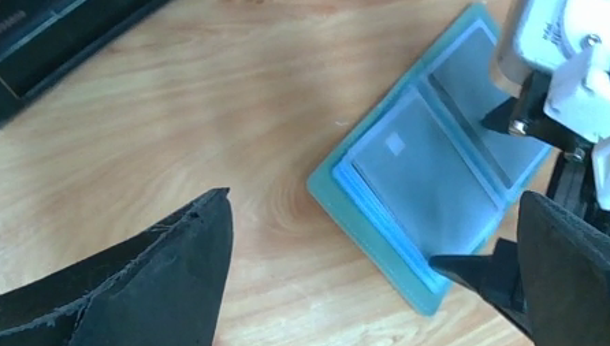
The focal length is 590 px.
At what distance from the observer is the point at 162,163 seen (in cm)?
27.7

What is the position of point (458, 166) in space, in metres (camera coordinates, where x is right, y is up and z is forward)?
(0.087, 0.004, 0.326)

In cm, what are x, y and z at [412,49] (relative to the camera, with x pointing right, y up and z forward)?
(6.1, 7.0, 32.8)

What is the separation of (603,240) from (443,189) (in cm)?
21.6

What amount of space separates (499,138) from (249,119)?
14.9 cm

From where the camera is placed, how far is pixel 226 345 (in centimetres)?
28.4

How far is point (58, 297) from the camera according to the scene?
3.35 inches

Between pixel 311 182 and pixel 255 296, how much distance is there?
0.197 feet

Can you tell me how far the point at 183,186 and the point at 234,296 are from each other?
56 millimetres

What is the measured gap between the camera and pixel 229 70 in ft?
0.950

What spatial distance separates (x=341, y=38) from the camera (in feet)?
1.024

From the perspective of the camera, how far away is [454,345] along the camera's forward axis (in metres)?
0.329

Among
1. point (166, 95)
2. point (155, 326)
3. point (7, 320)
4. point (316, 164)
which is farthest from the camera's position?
point (316, 164)

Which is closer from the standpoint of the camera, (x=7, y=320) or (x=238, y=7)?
(x=7, y=320)

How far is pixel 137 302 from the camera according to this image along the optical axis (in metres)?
0.095

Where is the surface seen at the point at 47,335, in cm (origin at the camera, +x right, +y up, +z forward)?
(-2.8, -1.8, 7.1)

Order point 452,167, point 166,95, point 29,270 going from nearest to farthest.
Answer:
point 29,270
point 166,95
point 452,167

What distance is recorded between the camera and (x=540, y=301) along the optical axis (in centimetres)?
12.3

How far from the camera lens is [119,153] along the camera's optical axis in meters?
0.271

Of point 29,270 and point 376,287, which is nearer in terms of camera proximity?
point 29,270

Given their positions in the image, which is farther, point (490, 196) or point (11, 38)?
point (490, 196)

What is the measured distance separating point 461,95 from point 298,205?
11.4cm

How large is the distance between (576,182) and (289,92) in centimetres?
15.1
